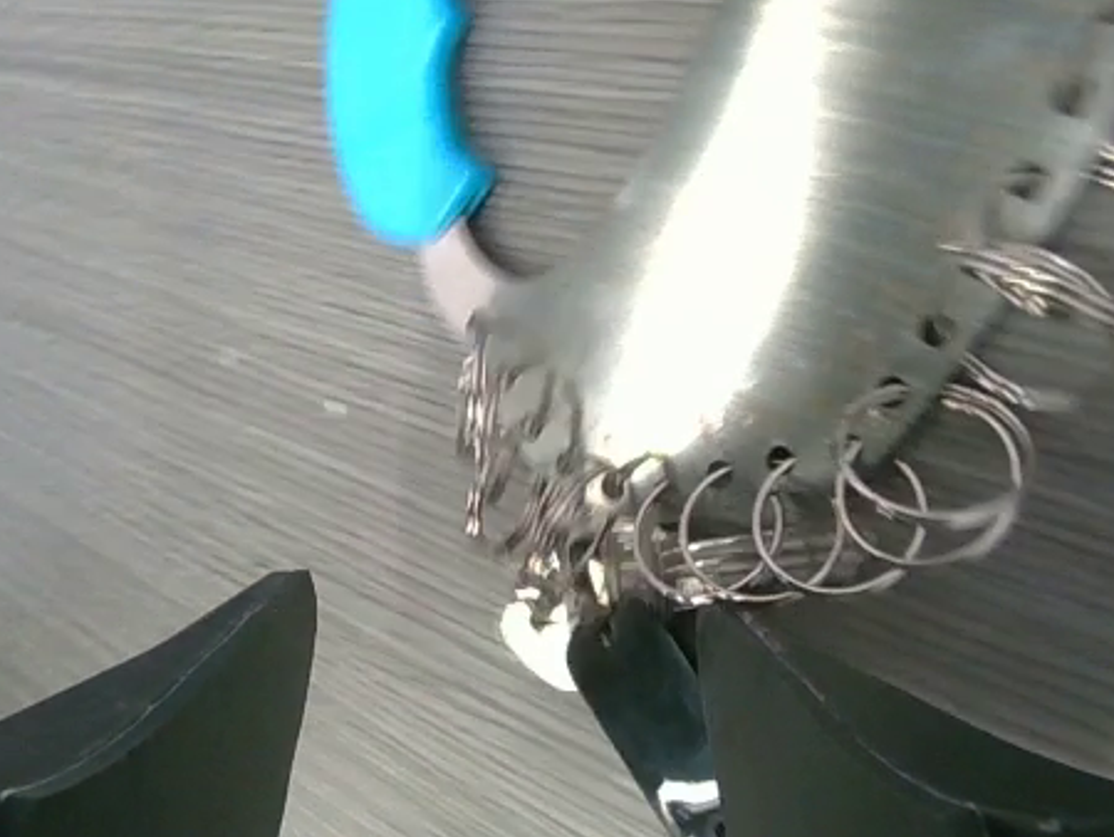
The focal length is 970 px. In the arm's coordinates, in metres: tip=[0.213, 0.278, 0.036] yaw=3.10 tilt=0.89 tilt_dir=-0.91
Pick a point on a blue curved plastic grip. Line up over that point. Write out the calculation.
Blue curved plastic grip: at (397, 16)
Going straight down, the gripper lands at: (545, 590)
Error right in the image ≈ -0.031 m
Error up in the image ≈ 0.090 m
Image right, in the arm's axes = (cos(yaw), sin(yaw)) = (cos(3.10), sin(3.10)) = (-0.999, 0.042)
Image up, in the arm's axes = (-sin(yaw), cos(yaw)) = (-0.042, -0.999)
Move = error right × image right + error up × image up = -0.031 × (-0.999, 0.042) + 0.090 × (-0.042, -0.999) = (0.027, -0.091) m
Target = tip + move = (0.213, 0.278) + (0.027, -0.091) = (0.240, 0.187) m
Distance to move = √(0.027² + (-0.091)²) = 0.095 m
Lined up before moving (within 0.02 m)? 0.095 ≥ 0.02, so no
